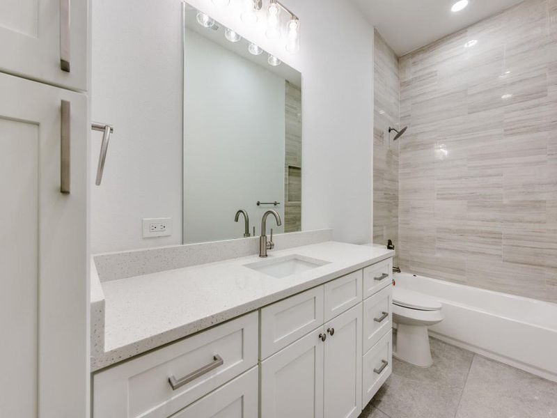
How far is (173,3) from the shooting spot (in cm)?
109

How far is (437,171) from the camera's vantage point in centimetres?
263

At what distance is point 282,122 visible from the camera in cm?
161

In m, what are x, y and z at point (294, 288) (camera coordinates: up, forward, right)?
(-0.28, 0.86, 0.06)

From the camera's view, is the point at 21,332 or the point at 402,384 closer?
the point at 21,332

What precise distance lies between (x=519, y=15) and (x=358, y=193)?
83.3 inches

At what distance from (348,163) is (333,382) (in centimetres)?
166

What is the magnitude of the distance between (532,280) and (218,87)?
2.96 m

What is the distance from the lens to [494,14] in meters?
2.27

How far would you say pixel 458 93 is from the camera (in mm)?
2494

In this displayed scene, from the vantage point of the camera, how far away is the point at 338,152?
6.75ft

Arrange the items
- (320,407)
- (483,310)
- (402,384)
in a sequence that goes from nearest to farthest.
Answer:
1. (320,407)
2. (402,384)
3. (483,310)

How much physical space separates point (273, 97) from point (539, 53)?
2.41 metres

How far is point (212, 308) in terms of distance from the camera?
676 millimetres

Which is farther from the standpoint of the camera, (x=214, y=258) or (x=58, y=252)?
(x=214, y=258)

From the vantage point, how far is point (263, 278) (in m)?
0.97

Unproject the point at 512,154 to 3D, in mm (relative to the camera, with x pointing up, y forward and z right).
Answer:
(500, 2184, 2136)

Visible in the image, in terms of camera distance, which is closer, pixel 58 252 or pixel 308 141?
pixel 58 252

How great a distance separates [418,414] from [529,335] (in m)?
1.08

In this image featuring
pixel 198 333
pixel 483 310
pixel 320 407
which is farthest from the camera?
pixel 483 310

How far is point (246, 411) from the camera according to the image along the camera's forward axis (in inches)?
28.7

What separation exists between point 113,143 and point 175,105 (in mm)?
327

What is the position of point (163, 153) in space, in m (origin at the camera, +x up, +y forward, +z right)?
(0.25, 1.08, -0.52)
